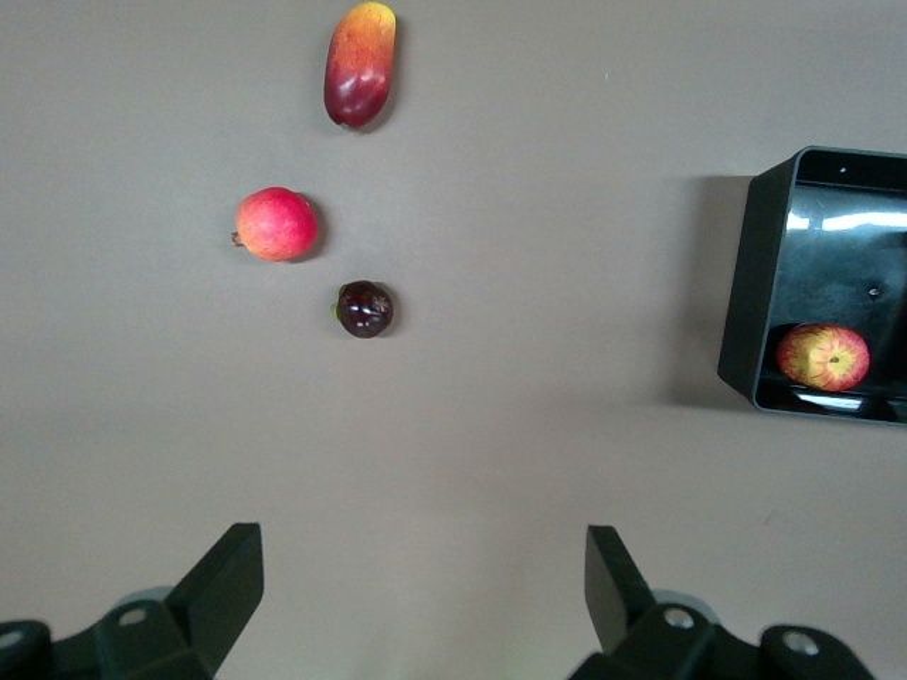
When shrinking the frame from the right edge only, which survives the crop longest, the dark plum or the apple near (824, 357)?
the dark plum
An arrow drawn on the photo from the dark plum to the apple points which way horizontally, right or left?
right
